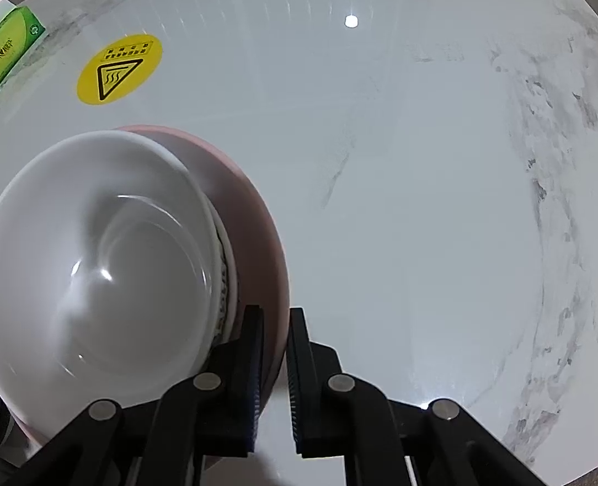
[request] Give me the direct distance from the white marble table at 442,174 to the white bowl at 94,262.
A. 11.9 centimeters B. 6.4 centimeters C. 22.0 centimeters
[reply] C.
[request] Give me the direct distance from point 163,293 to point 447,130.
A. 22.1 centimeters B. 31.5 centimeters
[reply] A.
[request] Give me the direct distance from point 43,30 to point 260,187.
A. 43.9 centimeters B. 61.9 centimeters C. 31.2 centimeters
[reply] A.
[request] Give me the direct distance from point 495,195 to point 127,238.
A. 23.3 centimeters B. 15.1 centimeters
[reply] A.
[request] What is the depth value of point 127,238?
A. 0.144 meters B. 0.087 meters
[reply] A.
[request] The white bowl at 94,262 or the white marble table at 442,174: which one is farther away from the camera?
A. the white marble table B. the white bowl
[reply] A.
